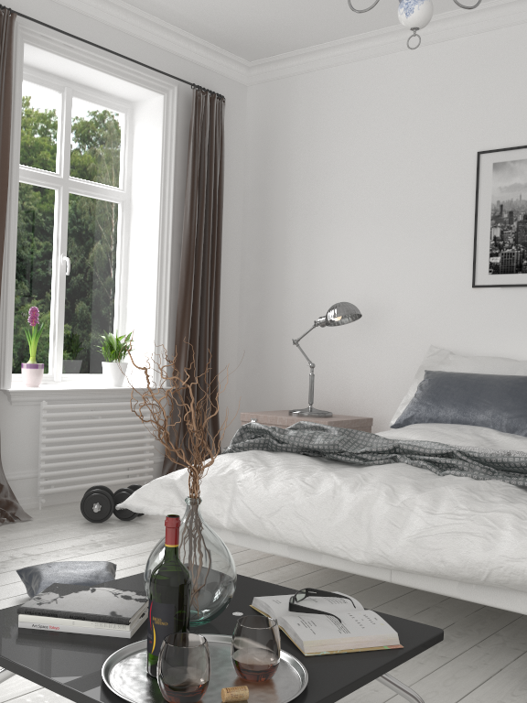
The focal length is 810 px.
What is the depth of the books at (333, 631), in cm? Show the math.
Endpoints: (251, 605), (401, 646)
True size ≈ 36.1 cm
Size in the image = √((401 − 251)² + (646 − 605)²) = 156 px
Depth = focal length × true size ÷ size in the image = 810 × 36.1 ÷ 156 = 187.4 cm
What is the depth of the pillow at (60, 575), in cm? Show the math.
Endpoints: (23, 583), (115, 565)
True size ≈ 34.0 cm
Size in the image = √((115 − 23)² + (583 − 565)²) = 94 px
Depth = focal length × true size ÷ size in the image = 810 × 34.0 ÷ 94 = 293.0 cm
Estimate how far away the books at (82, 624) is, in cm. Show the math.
Endpoints: (18, 625), (144, 620)
True size ≈ 29.0 cm
Size in the image = √((144 − 18)² + (625 − 620)²) = 126 px
Depth = focal length × true size ÷ size in the image = 810 × 29.0 ÷ 126 = 186.4 cm
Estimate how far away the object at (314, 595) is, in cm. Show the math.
Endpoints: (293, 594), (357, 608)
True size ≈ 15.2 cm
Size in the image = √((357 − 293)² + (608 − 594)²) = 66 px
Depth = focal length × true size ÷ size in the image = 810 × 15.2 ÷ 66 = 186.5 cm
